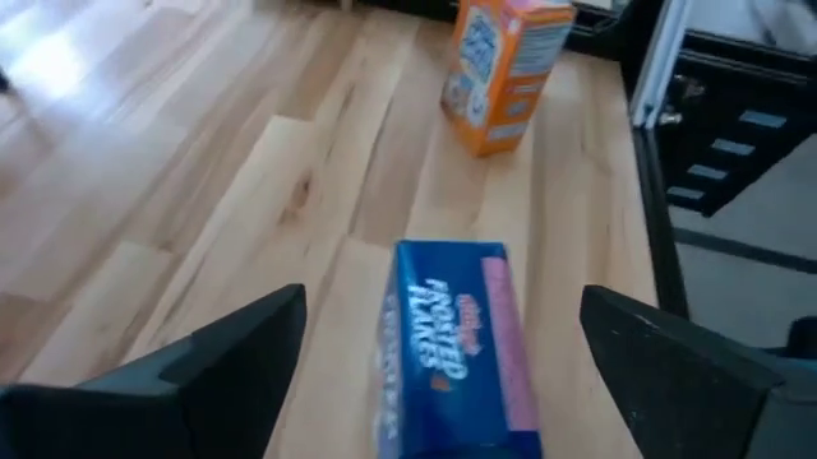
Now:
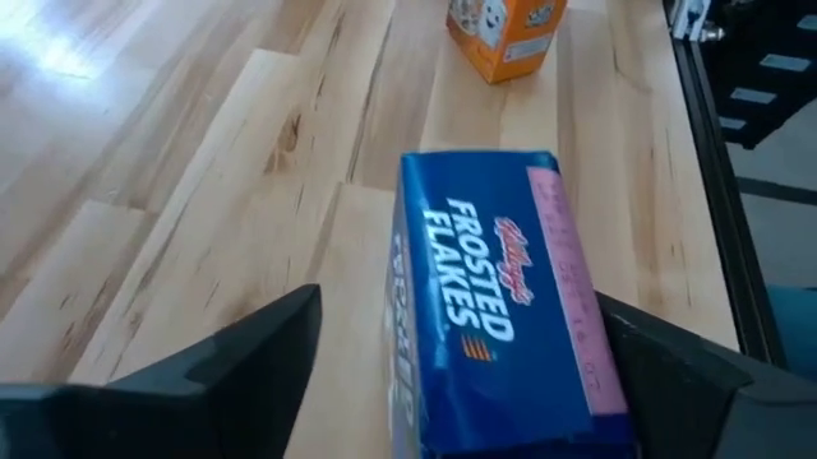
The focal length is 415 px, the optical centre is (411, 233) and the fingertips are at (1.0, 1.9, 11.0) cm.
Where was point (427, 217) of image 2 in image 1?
[410, 291]
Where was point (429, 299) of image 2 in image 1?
[409, 349]
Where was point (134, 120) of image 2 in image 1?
[167, 172]
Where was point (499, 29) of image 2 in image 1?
[483, 115]
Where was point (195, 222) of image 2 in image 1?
[216, 265]
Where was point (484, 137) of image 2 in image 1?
[468, 204]
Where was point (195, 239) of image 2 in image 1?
[215, 281]
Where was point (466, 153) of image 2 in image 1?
[443, 243]
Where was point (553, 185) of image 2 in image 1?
[501, 271]
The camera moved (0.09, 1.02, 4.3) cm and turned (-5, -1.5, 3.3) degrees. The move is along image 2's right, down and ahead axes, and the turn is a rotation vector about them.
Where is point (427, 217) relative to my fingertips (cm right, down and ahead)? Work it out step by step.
Same point in image 1: (410, 291)
Lens distortion: small
With the camera's turn undone = (410, 291) rotated by (5, 1.5, -3.3) degrees = (423, 254)
Parallax in y = 254 - 217 = 37 px
Pixels from centre = 254 - 233 = 21 px
Depth = (focal length * move down - pixels from centre * move ahead) / parallax = (415 * 1.02 - 21 * 4.3) / 37 = (423.3 - 90.3) / 37 = 333 / 37 = 9.0 cm
Right of the camera = (x - centre x) * depth / focal length = (427 - 411) * 9.0 / 415 = 0.3 cm
Down from the camera = (y - centre y) * depth / focal length = (217 - 233) * 9.0 / 415 = -0.3 cm
Offset = (right, down, depth) - fingertips = (0.3, -0.3, 9.0) - (1.0, 1.9, 11.0) = (-0.7, -2.2, -2.0) cm
Would closing now pinch that exact spot? no
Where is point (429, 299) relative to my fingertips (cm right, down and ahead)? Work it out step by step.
Same point in image 1: (409, 349)
Lens distortion: small
With the camera's turn undone = (409, 349) rotated by (5, 1.5, -3.3) degrees = (425, 310)
Parallax in y = 310 - 299 = 11 px
Pixels from centre = 310 - 233 = 77 px
Depth = (focal length * move down - pixels from centre * move ahead) / parallax = (415 * 1.02 - 77 * 4.3) / 11 = (423.3 - 331.1) / 11 = 92.2 / 11 = 8.4 cm
Right of the camera = (x - centre x) * depth / focal length = (429 - 411) * 8.4 / 415 = 0.4 cm
Down from the camera = (y - centre y) * depth / focal length = (299 - 233) * 8.4 / 415 = 1.3 cm
Offset = (right, down, depth) - fingertips = (0.4, 1.3, 8.4) - (1.0, 1.9, 11.0) = (-0.6, -0.6, -2.6) cm
Would closing now pinch that exact spot? maybe
